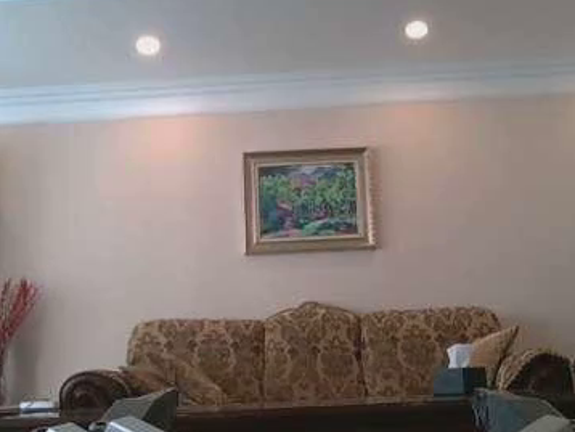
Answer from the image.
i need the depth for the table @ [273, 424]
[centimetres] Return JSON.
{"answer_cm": 148}
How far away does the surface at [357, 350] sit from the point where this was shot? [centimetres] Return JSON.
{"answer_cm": 330}
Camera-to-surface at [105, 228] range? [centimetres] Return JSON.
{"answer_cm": 384}
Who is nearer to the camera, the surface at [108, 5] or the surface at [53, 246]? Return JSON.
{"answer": "surface at [108, 5]"}
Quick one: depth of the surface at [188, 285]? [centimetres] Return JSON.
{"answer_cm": 373}
